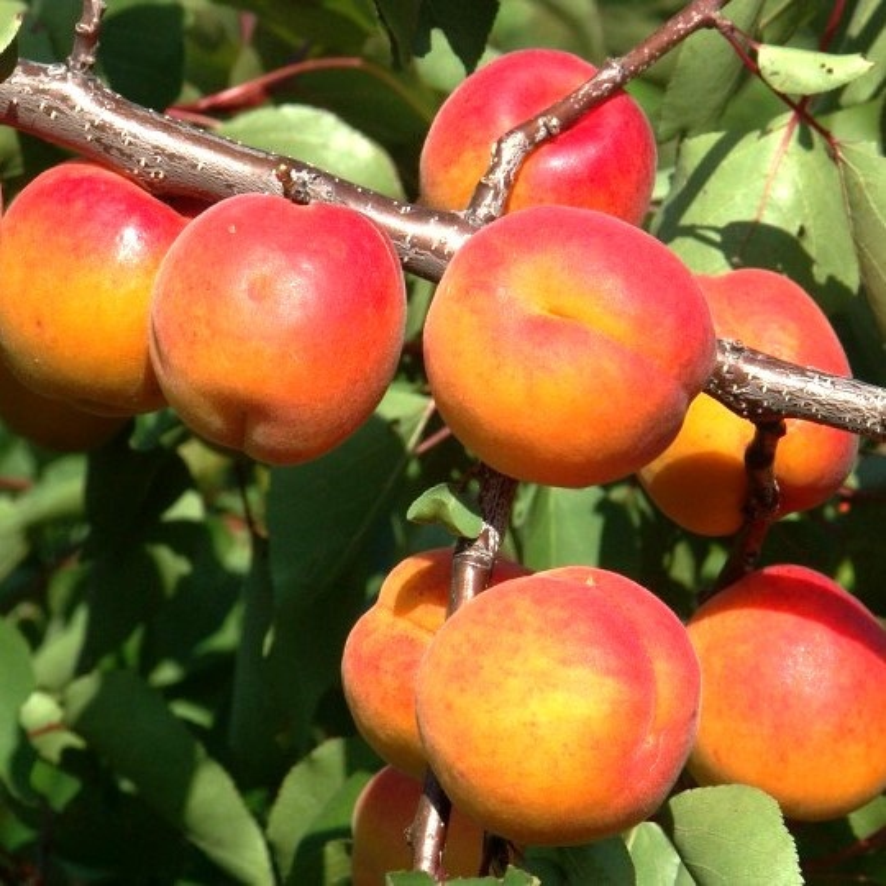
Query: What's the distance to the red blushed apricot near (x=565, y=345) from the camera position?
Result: 408 mm
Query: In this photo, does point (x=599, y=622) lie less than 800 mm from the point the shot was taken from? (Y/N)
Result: Y
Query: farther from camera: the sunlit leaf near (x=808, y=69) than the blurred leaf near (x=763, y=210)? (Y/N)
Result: N
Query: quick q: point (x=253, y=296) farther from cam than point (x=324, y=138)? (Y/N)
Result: N
